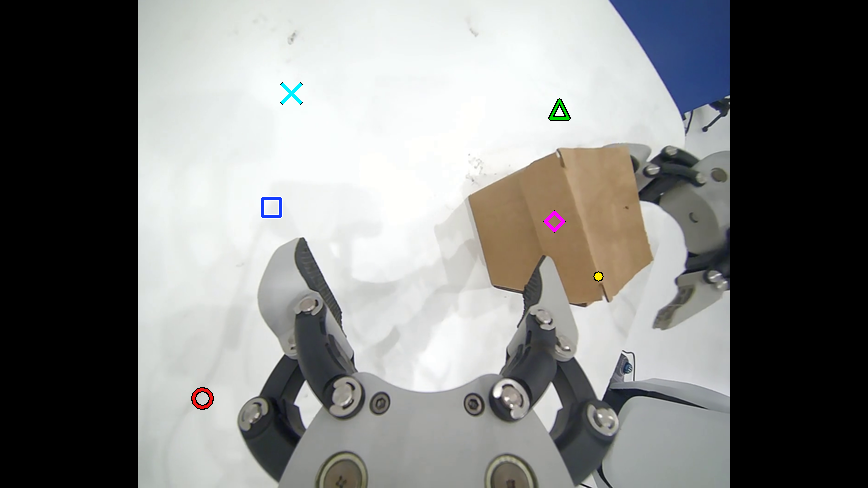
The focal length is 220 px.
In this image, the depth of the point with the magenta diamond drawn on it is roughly 12.0 cm.
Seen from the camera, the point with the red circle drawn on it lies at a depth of 11.7 cm.
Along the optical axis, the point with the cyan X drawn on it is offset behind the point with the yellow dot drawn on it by 3.1 cm.
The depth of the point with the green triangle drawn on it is 23.2 cm.
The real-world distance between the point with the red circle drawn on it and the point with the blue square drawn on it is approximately 12.1 cm.
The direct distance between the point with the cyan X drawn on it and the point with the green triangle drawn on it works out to 25.7 cm.
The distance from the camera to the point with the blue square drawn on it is 13.5 cm.
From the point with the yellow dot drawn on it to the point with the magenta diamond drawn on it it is 3.6 cm.
